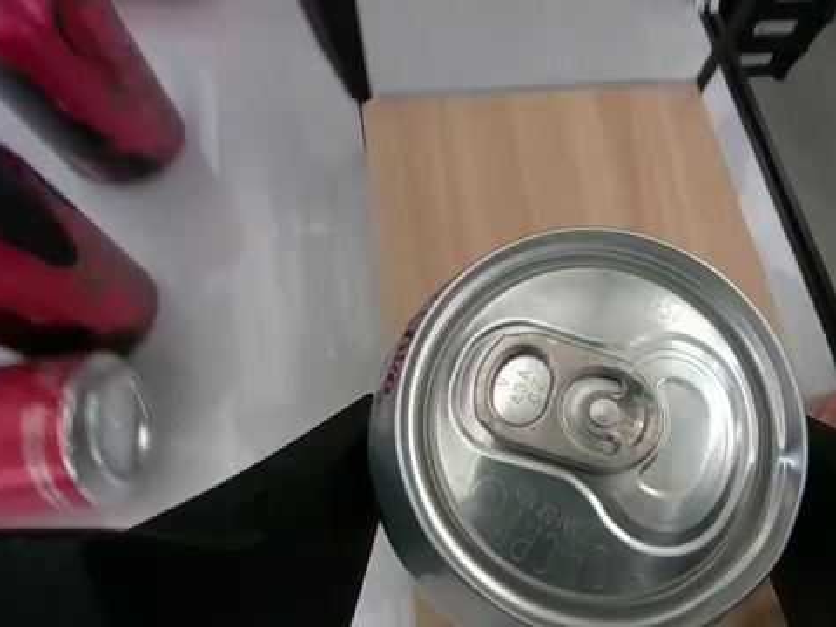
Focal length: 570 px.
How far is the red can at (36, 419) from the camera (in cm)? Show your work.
Actual size: about 5.8 cm
Edges: (30, 362), (46, 510)
Apparent size = sqrt((46 - 30)^2 + (510 - 362)^2) = 149 px
Depth = focal length * actual size / apparent size = 570 * 5.8 / 149 = 22.2 cm
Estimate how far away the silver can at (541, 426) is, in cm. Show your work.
Actual size: about 6.2 cm
Edges: (371, 426), (803, 426)
Apparent size = 803 - 371 = 432 px
Depth = focal length * actual size / apparent size = 570 * 6.2 / 432 = 8.2 cm
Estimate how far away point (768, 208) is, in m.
0.358
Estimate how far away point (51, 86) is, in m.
0.241
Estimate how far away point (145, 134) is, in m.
0.293
